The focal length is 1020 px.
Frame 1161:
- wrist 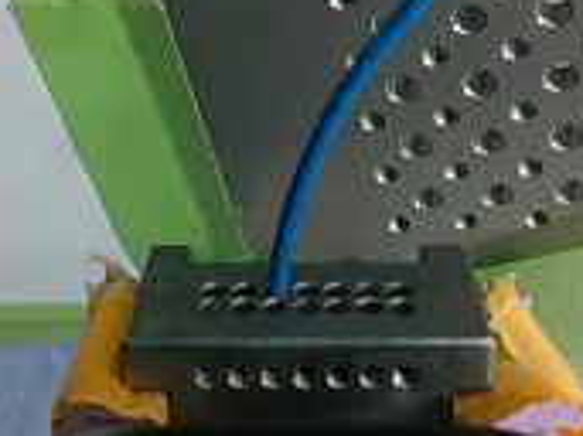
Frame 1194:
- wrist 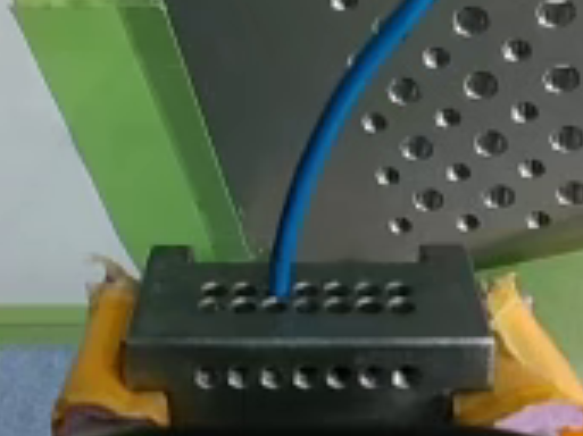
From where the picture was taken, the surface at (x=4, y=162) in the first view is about 32.7 cm away.
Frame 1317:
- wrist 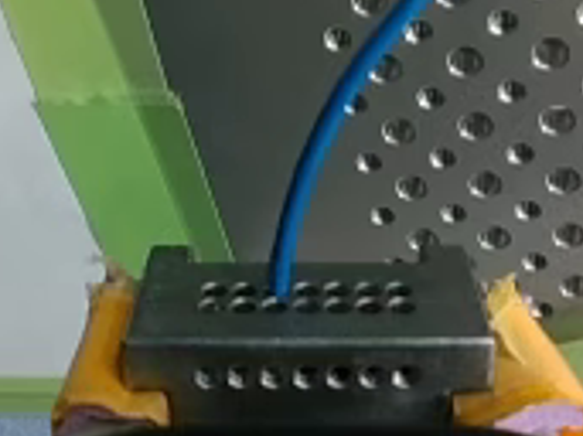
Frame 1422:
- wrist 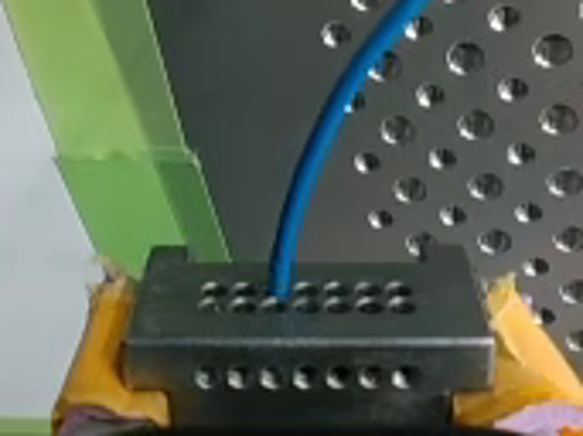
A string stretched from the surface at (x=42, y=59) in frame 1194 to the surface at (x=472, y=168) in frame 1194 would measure 12.6 cm.
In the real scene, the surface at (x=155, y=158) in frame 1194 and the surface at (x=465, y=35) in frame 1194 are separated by 10.4 cm, point to point.
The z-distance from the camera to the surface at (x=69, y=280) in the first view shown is 37.0 cm.
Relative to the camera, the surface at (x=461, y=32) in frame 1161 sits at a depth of 25.7 cm.
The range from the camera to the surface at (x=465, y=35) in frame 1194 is 25.7 cm.
